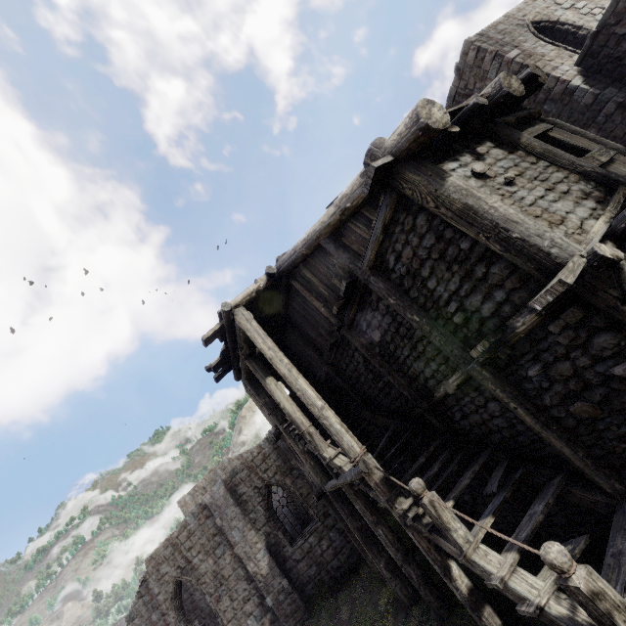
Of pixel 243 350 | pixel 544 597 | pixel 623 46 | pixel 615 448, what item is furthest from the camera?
pixel 623 46

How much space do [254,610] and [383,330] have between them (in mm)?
16852

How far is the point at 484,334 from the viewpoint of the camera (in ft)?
17.5

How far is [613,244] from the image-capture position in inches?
161

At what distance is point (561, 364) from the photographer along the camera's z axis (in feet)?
14.9

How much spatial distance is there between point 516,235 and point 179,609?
74.2ft

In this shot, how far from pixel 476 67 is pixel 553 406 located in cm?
1680

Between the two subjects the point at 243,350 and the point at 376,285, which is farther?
the point at 243,350

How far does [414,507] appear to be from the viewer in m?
6.30

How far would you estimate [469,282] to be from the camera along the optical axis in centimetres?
508

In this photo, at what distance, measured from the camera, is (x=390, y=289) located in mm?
6516

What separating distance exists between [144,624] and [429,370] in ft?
68.3

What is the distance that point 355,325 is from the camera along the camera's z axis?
27.9ft

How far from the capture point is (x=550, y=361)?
4648mm

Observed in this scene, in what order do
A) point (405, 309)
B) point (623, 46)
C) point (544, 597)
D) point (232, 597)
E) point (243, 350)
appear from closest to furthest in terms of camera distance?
1. point (544, 597)
2. point (405, 309)
3. point (243, 350)
4. point (623, 46)
5. point (232, 597)

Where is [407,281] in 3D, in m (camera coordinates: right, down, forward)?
(1.86, -0.63, 6.17)

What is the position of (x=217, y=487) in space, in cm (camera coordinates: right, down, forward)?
(-524, 959, 1719)

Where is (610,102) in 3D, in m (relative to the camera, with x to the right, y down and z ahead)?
(11.46, -8.11, 12.05)

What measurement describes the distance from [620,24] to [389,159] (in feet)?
47.6

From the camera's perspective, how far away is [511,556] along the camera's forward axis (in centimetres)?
468

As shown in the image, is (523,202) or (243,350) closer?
(523,202)

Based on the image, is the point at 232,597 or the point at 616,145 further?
the point at 232,597

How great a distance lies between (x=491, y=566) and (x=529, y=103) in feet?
58.1
